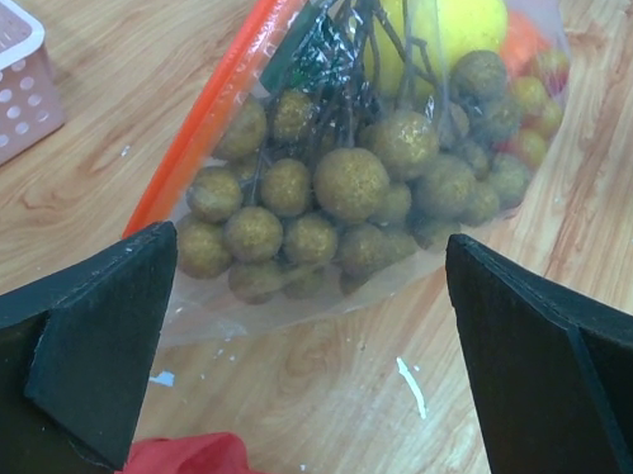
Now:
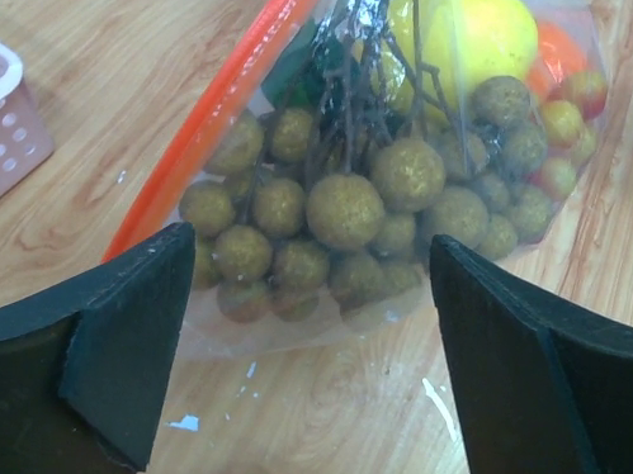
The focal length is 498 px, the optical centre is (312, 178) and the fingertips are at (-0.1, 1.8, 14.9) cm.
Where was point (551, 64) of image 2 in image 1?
[523, 43]
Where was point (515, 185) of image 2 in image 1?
[493, 153]
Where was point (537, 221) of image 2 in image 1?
[515, 185]
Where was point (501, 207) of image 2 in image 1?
[482, 173]
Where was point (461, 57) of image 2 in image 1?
[441, 36]
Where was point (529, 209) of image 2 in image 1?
[507, 174]
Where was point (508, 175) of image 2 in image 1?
[486, 143]
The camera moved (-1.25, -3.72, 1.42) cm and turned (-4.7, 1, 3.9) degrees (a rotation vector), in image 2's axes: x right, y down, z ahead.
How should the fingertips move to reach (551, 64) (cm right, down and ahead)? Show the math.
Match in image 1: (523, 43)
Lens distortion: small
Corrected for the turn = (523, 43) rotated by (4.7, -1, -3.9) degrees = (507, -15)
Shift in y = -15 - 64 = -79 px
Pixels from centre = -15 - 178 = -193 px
Depth = (focal length * move down - pixels from centre * move ahead) / shift = (498 * (-3.72) - (-193) * 1.42) / (-79) = (-1852.56 - (-274.06)) / (-79) = -1578.5 / (-79) = 20.0 cm
Right of the camera = (x - centre x) * depth / focal length = (551 - 312) * 20.0 / 498 = 9.6 cm
Down from the camera = (y - centre y) * depth / focal length = (64 - 178) * 20.0 / 498 = -4.6 cm
From the fingertips = (right, down, depth) - fingertips = (9.6, -4.6, 20.0) - (-0.1, 1.8, 14.9) = (9.7, -6.4, 5.1) cm
If I closed now, would that point be between the fingertips? no
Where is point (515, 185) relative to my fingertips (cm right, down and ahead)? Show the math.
Match in image 1: (493, 153)
Lens distortion: small
Corrected for the turn = (493, 153) rotated by (4.7, -1, -3.9) degrees = (481, 100)
Shift in y = 100 - 185 = -85 px
Pixels from centre = 100 - 178 = -78 px
Depth = (focal length * move down - pixels from centre * move ahead) / shift = (498 * (-3.72) - (-78) * 1.42) / (-85) = (-1852.56 - (-110.76)) / (-85) = -1741.8 / (-85) = 20.5 cm
Right of the camera = (x - centre x) * depth / focal length = (515 - 312) * 20.5 / 498 = 8.4 cm
Down from the camera = (y - centre y) * depth / focal length = (185 - 178) * 20.5 / 498 = 0.3 cm
From the fingertips = (right, down, depth) - fingertips = (8.4, 0.3, 20.5) - (-0.1, 1.8, 14.9) = (8.5, -1.5, 5.6) cm
If I closed now, would that point be between the fingertips? no
